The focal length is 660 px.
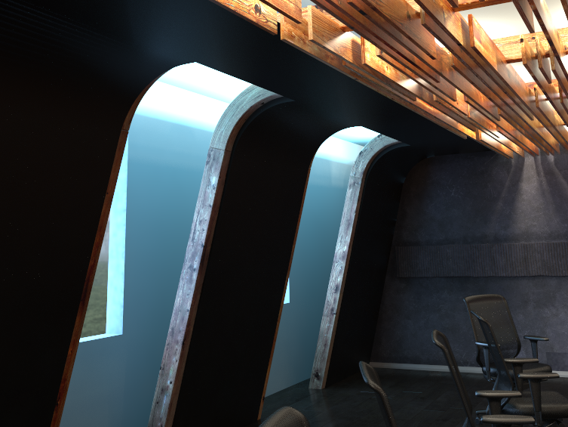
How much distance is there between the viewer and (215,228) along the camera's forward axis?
608 cm

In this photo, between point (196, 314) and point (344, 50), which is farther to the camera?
point (196, 314)

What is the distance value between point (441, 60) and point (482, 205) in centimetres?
563

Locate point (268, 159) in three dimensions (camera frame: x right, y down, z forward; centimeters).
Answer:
(-15, -54, 658)

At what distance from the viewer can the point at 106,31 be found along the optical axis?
375 cm

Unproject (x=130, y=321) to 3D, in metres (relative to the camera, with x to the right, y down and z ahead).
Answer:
(-1.45, 0.99, 6.58)

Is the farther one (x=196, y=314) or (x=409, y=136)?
(x=409, y=136)

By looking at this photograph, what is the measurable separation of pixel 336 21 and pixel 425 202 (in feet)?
21.4

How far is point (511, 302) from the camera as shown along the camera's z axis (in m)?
9.52

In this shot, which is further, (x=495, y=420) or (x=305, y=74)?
(x=305, y=74)

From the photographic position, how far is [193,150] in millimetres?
7531

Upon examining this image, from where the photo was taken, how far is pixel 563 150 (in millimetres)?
9183

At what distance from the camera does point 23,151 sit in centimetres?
406

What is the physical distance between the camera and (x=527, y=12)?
3.34m

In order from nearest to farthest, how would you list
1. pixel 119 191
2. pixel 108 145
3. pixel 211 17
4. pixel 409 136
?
pixel 211 17 → pixel 108 145 → pixel 119 191 → pixel 409 136

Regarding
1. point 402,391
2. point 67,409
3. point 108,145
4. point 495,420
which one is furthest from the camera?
point 402,391

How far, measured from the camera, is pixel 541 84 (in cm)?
487

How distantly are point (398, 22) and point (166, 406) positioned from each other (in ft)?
13.5

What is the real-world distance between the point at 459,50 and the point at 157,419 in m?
4.10

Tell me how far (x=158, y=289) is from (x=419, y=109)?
10.5 feet

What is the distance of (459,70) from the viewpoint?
14.3ft

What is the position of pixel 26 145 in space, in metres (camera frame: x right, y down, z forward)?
(-1.56, -0.41, 4.07)

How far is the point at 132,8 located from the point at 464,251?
24.4ft
